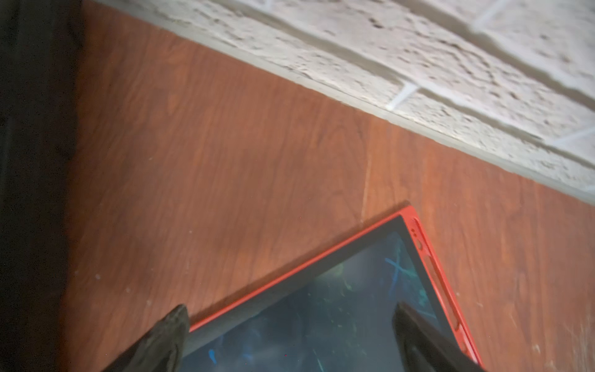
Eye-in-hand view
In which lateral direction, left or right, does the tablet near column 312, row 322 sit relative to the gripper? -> right
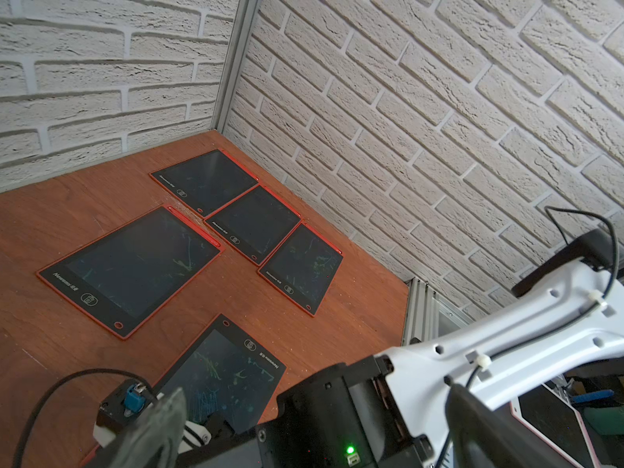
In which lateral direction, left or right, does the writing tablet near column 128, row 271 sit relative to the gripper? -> left
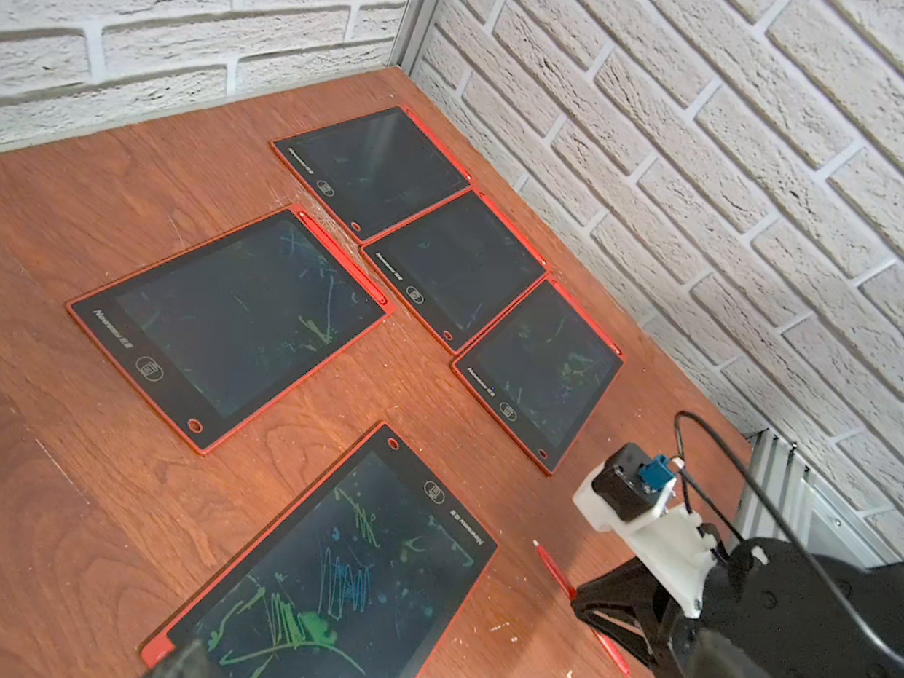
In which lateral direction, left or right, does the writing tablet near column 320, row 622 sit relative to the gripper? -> left
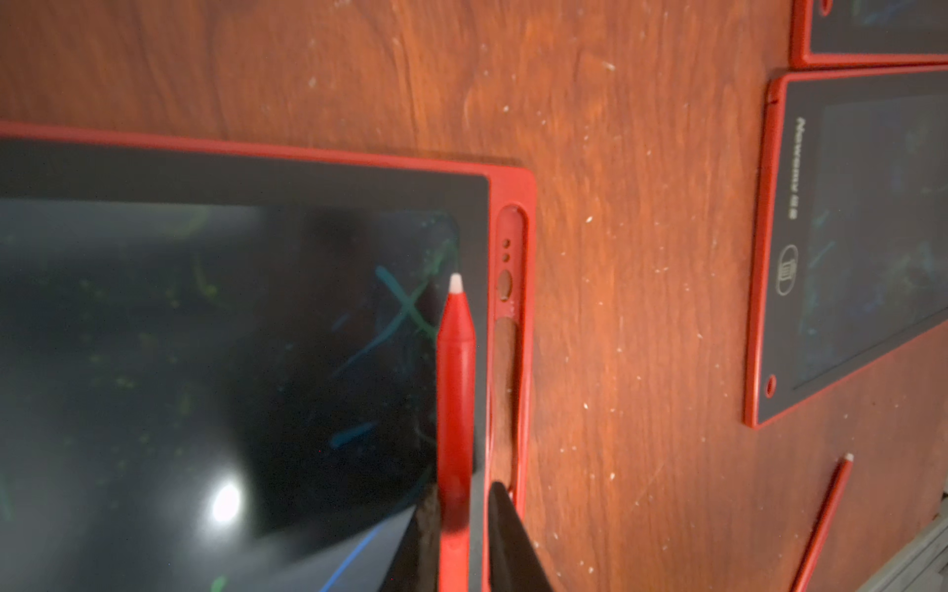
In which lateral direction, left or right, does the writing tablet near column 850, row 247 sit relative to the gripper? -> right
